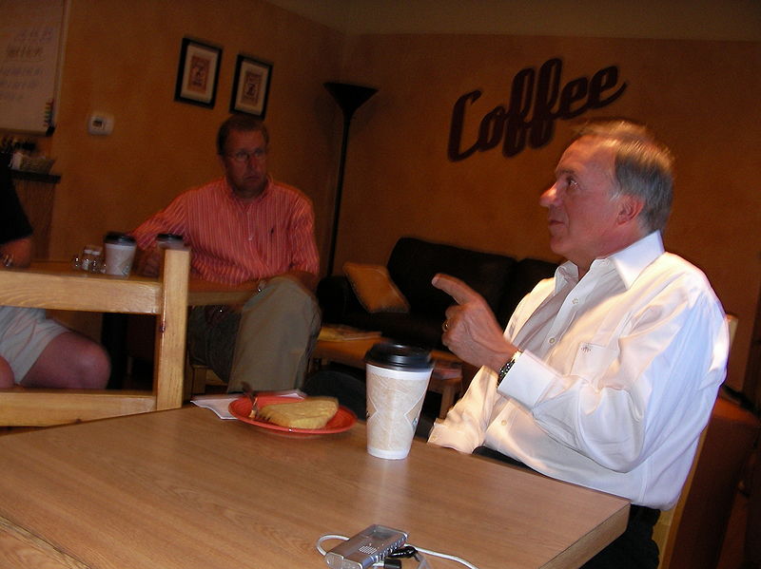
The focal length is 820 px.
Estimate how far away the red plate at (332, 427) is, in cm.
123.5
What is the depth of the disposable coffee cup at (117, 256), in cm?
256.2
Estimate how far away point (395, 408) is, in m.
1.11
